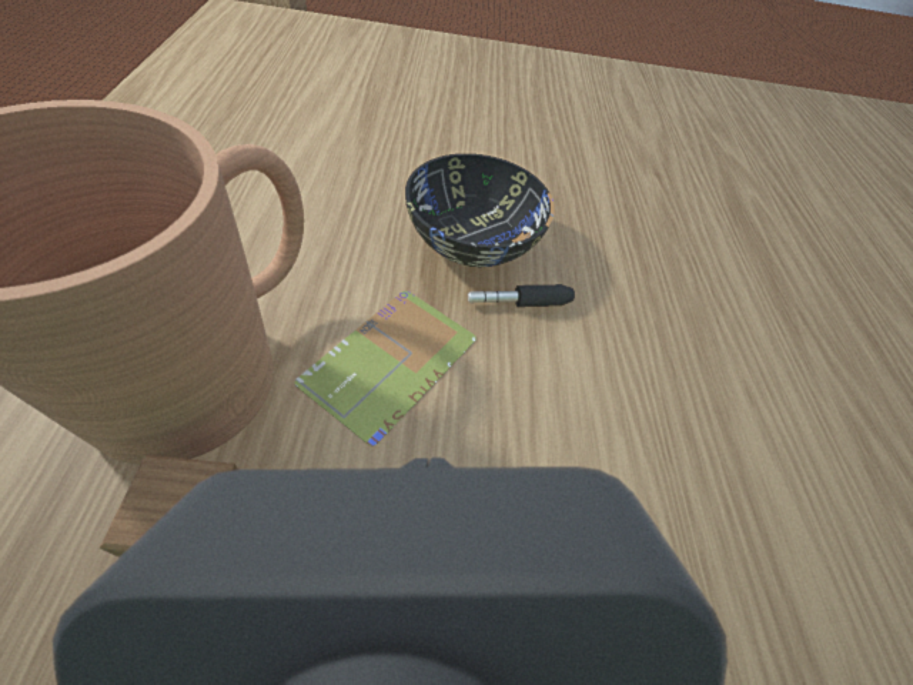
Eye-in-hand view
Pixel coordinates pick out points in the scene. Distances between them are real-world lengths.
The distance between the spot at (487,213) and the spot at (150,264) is 0.228 m.
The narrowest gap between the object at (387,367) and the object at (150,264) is 0.010 m.
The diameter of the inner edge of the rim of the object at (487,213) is 0.087 m.
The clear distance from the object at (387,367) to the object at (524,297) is 0.015 m.
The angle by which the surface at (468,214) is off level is 0 degrees.
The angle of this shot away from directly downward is 37 degrees.
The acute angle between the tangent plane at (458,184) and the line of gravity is 32 degrees.
